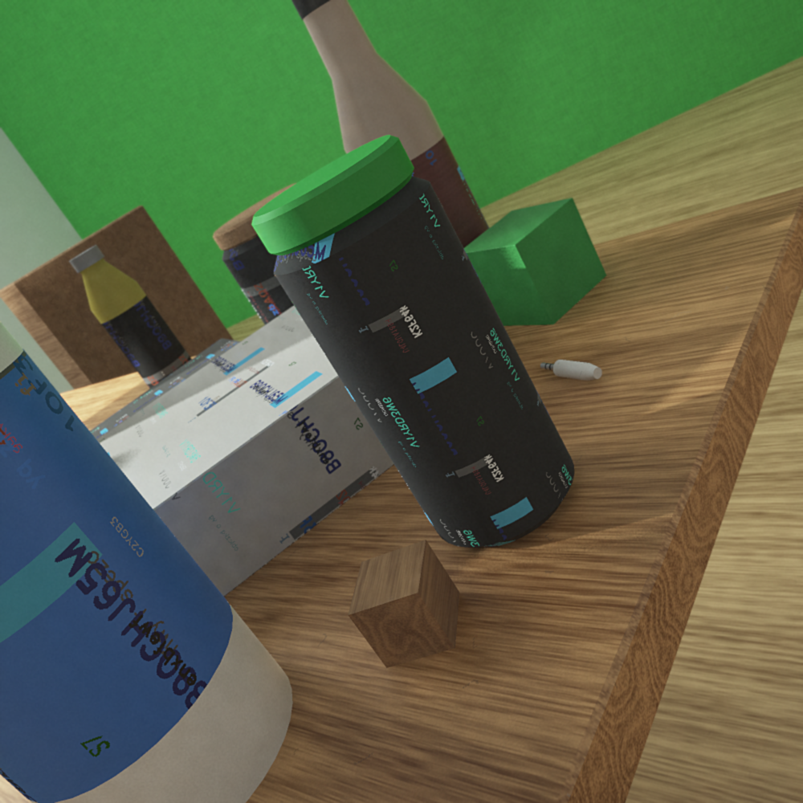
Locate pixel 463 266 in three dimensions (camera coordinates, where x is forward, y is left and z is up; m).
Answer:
(0.264, -0.022, 0.047)

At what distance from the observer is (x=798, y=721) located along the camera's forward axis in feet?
2.993

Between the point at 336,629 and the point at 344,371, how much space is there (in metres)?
0.108

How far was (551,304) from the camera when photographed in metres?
0.446

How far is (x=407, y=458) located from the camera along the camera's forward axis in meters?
0.282

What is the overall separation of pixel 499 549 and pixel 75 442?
0.520 feet

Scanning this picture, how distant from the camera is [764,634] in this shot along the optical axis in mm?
1032

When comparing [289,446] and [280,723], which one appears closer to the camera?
[280,723]

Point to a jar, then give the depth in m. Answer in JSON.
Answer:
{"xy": [418, 344], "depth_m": 0.255}

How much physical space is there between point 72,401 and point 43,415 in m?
0.880

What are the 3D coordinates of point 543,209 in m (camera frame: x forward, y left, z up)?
(0.458, -0.085, 0.115)

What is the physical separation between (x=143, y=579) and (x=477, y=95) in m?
3.738

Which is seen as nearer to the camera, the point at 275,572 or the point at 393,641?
the point at 393,641

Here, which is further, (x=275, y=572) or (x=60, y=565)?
(x=275, y=572)

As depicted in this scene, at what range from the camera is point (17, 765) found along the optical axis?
0.227 meters

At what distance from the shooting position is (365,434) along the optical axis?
15.35 inches

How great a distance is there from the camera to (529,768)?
0.209 m

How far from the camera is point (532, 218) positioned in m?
0.453

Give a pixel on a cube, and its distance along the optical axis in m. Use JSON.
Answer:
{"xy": [405, 605], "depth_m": 0.256}
